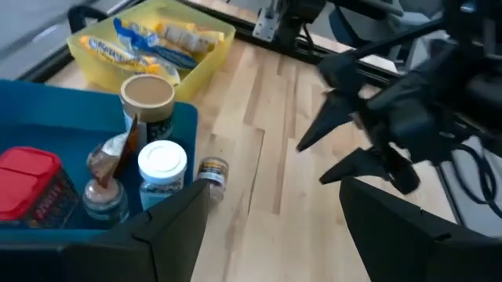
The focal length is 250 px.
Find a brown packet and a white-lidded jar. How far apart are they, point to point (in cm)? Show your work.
Brown packet: pixel (107, 159), depth ≈ 26.9 cm
White-lidded jar: pixel (162, 155), depth ≈ 24.5 cm
Gap in the image plane ≈ 6.9 cm
Depth gap = 26.9 - 24.5 = 2.4 cm
Total distance = sqrt(gap in the image plane^2 + depth gap^2) = sqrt(6.9^2 + 2.4^2) = 7.3 cm
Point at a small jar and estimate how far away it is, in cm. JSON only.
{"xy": [105, 200], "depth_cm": 25.3}
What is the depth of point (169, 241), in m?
0.067
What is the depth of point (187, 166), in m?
0.301
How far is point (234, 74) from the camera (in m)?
0.543
